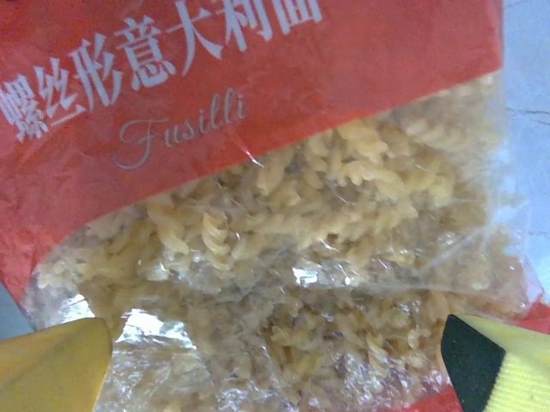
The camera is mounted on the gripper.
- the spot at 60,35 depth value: 7.0 centimeters
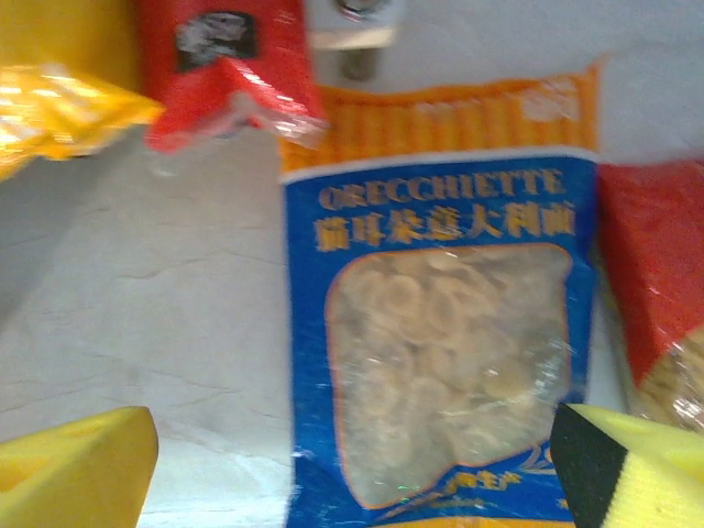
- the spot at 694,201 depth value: 22.1 centimeters
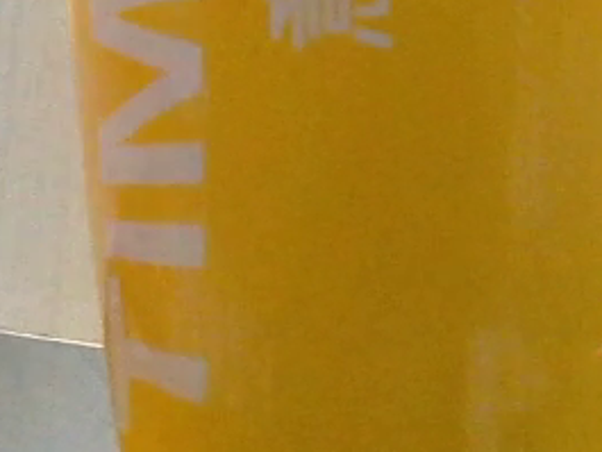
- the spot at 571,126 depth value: 6.9 centimeters
